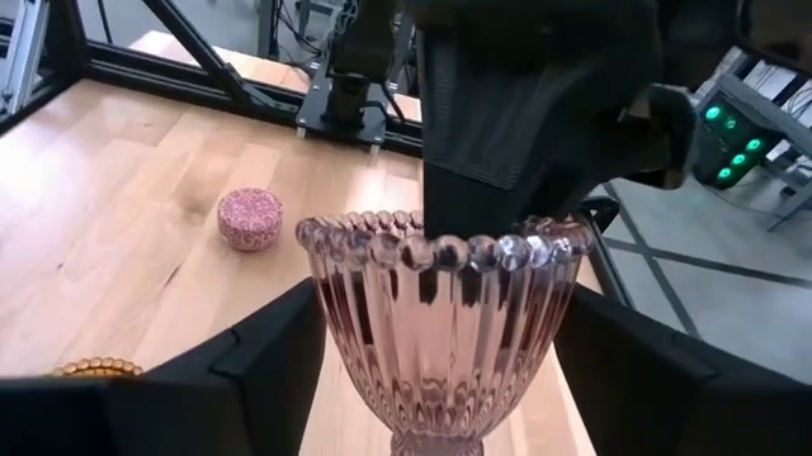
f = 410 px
fingertip-to-pink ribbed holder at (443, 316) lateral offset:
left by 0.003 meters
